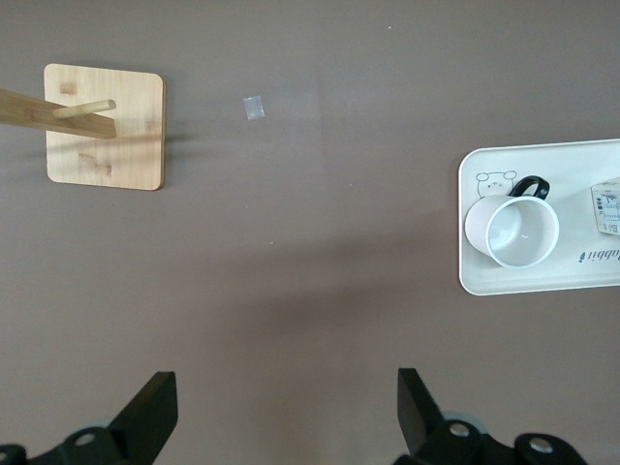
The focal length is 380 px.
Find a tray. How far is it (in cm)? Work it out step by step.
Pixel: (584, 261)
Endpoints: (535, 146), (545, 290)
Apparent span = √((545 − 535)² + (290 − 146)²) = 144 px
True span ≈ 22.0 cm
Depth = focal length × true span ÷ apparent span = 380 × 22.0 ÷ 144 = 58.1 cm
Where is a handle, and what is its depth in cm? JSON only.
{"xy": [528, 181], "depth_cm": 53.3}
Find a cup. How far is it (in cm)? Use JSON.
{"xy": [513, 228], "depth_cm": 56.2}
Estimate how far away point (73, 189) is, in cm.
54.3
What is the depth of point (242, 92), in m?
0.523
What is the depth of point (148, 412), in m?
0.124
